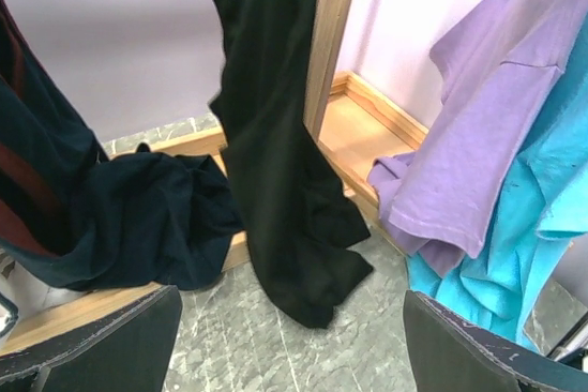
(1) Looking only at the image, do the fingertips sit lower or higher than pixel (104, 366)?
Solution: higher
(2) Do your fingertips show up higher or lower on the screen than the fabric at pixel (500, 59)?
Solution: lower
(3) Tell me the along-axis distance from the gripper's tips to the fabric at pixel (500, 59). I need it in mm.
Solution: about 265 millimetres
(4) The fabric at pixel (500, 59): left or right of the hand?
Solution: right
